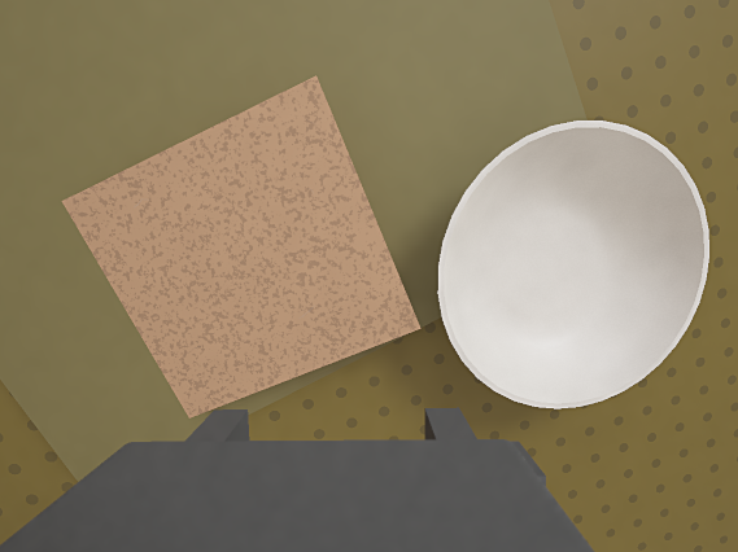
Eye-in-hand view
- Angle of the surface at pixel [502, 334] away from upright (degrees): 57
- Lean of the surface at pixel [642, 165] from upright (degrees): 35
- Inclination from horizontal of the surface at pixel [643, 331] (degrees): 52
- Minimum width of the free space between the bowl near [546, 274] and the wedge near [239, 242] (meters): 0.014
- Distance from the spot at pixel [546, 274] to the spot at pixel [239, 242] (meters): 0.172
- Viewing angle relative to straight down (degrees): 11
